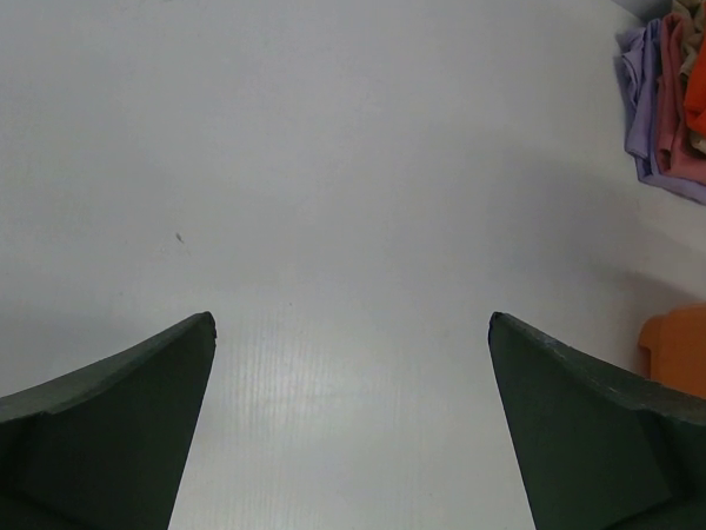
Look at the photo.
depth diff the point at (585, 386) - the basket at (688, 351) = -38.9 centimeters.
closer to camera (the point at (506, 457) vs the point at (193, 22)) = The point at (193, 22).
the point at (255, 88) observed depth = 34.7 centimeters.
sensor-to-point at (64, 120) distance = 28.4 centimeters.
